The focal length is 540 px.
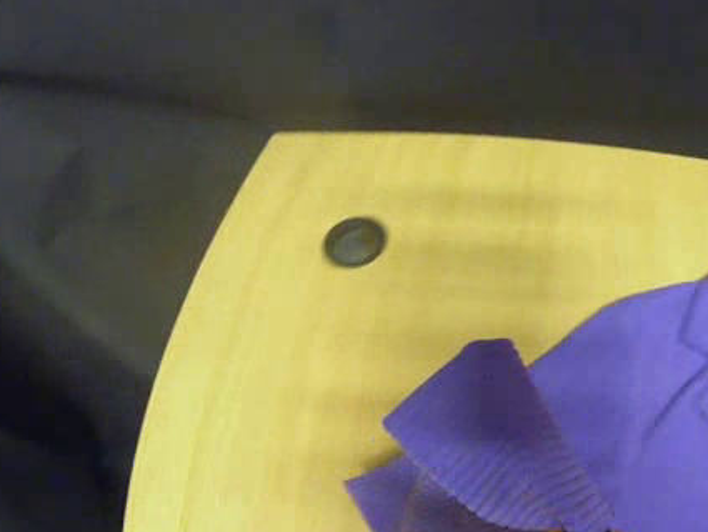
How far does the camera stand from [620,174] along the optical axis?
446 millimetres

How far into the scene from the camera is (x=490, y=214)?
45.9 centimetres

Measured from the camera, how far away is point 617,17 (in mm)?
291

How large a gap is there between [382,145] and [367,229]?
118 millimetres

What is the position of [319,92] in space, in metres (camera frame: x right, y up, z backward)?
(-0.044, 0.176, -0.469)

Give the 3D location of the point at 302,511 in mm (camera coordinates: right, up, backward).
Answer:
(-51, -189, -347)

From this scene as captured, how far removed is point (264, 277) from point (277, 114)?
0.178m

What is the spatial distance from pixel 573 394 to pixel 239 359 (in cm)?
27.0

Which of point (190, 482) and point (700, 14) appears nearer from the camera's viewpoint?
point (700, 14)

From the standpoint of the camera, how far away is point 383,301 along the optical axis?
43.9 centimetres

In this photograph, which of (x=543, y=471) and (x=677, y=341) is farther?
(x=677, y=341)

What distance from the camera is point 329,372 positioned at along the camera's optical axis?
41.1 cm

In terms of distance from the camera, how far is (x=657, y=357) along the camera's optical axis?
33.1 cm

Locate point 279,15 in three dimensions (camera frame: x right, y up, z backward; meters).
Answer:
(-0.080, 0.217, -0.378)

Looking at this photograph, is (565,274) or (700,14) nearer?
(700,14)

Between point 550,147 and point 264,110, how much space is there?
0.939 feet

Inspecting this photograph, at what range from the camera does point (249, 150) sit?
0.590 metres

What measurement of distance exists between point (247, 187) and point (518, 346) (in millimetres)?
348

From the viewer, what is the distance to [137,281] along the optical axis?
755mm

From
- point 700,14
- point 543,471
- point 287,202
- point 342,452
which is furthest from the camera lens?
point 287,202

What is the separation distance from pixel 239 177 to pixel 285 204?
12.8cm

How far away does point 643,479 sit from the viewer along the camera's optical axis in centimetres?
28.2

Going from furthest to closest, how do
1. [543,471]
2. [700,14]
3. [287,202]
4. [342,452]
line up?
[287,202]
[342,452]
[700,14]
[543,471]
